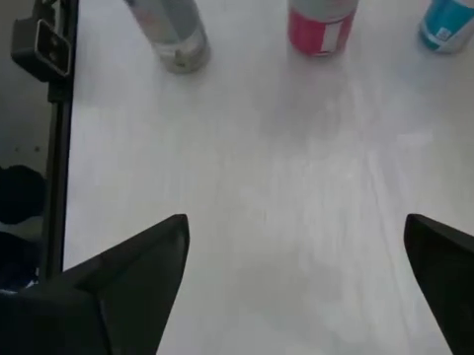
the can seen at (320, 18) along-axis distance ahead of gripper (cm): 22
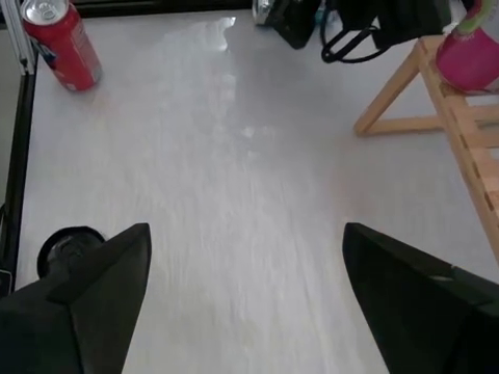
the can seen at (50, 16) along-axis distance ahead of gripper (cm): 33
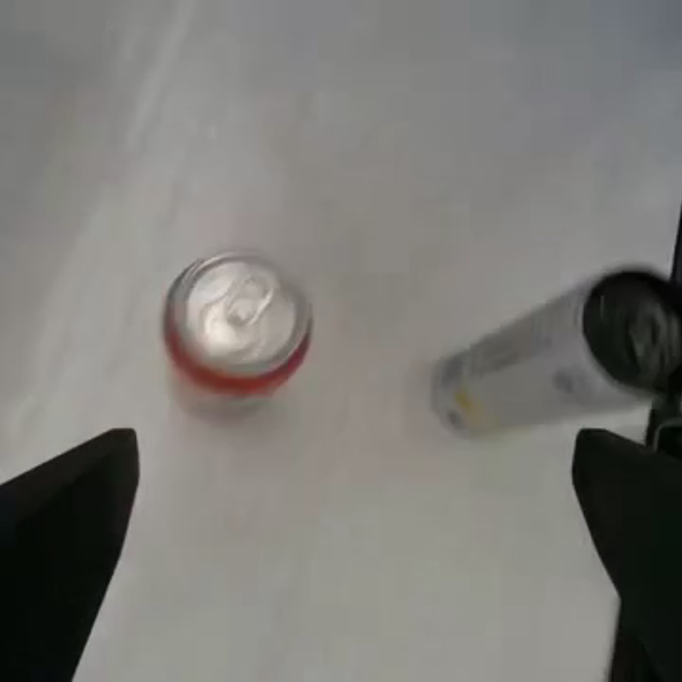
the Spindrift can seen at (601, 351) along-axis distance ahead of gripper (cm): 13
